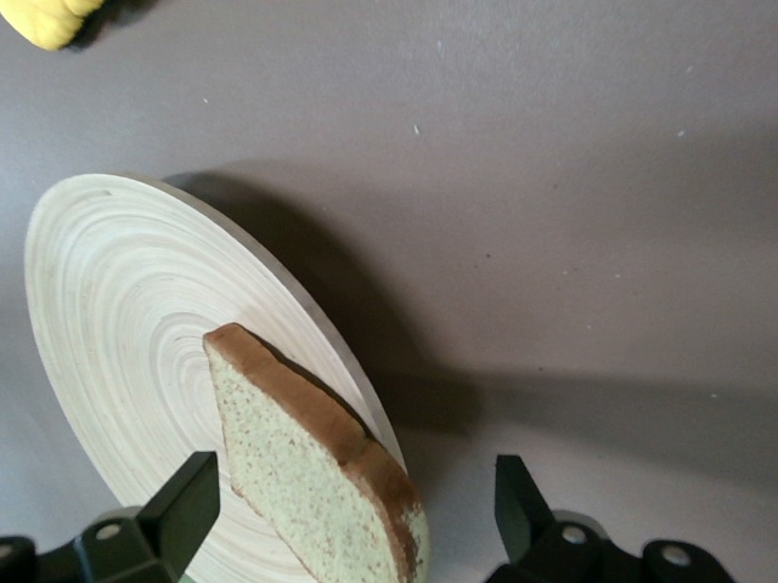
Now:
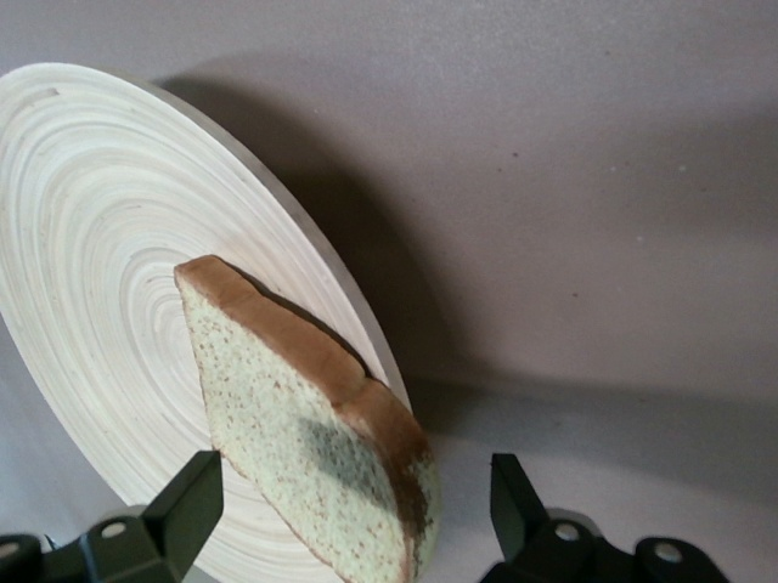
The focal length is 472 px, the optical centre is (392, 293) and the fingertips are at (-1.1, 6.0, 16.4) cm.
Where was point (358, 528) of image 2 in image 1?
[361, 566]
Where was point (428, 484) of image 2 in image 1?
[418, 530]
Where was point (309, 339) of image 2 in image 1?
[319, 405]
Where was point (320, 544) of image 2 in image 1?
[328, 578]
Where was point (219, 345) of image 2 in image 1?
[241, 403]
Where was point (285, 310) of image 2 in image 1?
[298, 376]
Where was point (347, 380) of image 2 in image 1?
[350, 442]
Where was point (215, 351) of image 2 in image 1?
[238, 408]
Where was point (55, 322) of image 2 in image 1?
[90, 371]
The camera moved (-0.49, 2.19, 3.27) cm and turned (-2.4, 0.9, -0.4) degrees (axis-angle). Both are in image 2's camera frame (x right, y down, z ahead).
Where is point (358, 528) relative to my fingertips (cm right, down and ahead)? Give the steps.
In image 1: (361, 566)
Lens distortion: small, but the parallax is too slight for a reliable depth
Depth: about 16.6 cm
Right of the camera = (x - centre x) * depth / focal length = (358 - 392) * 16.6 / 472 = -1.2 cm
Down from the camera = (y - centre y) * depth / focal length = (528 - 293) * 16.6 / 472 = 8.3 cm
From the fingertips = (right, down, depth) - fingertips = (-1.2, 8.3, 16.6) - (-1.1, 6.0, 16.4) = (-0.1, 2.3, 0.2) cm
Between the fingers? no
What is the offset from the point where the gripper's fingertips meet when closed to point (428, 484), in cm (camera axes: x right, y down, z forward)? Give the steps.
In image 1: (418, 530)
Lens distortion: small
Corrected for the turn = (418, 530) rotated by (2.4, -0.9, 0.4) degrees = (409, 506)
Shift in y = 506 - 484 = 22 px
Pixels from centre = 506 - 293 = 213 px
Depth = (focal length * move down - pixels from centre * move ahead) / shift = (472 * 2.19 - 213 * 3.27) / 22 = (1033.68 - 696.51) / 22 = 337.17 / 22 = 15.3 cm
Right of the camera = (x - centre x) * depth / focal length = (428 - 392) * 15.3 / 472 = 1.2 cm
Down from the camera = (y - centre y) * depth / focal length = (484 - 293) * 15.3 / 472 = 6.2 cm
From the fingertips = (right, down, depth) - fingertips = (1.2, 6.2, 15.3) - (-1.1, 6.0, 16.4) = (2.3, 0.2, -1.1) cm
Between the fingers? maybe
